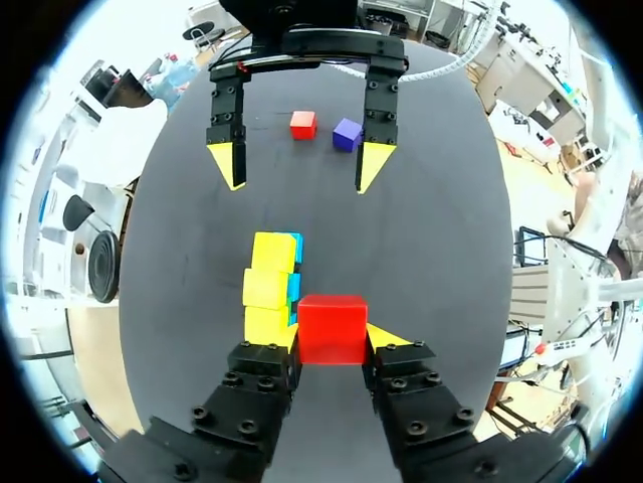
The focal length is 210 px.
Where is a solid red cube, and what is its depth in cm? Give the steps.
Location: (332, 328)
Edge pixels: (298, 330), (367, 330)
Apparent size = 367 - 298 = 69 px
True size ≈ 3.2 cm
Depth = focal length × true size / apparent size = 210 × 3.2 / 69 = 9.7 cm
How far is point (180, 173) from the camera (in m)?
0.272
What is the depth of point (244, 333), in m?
0.239
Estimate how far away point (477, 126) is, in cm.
29.0
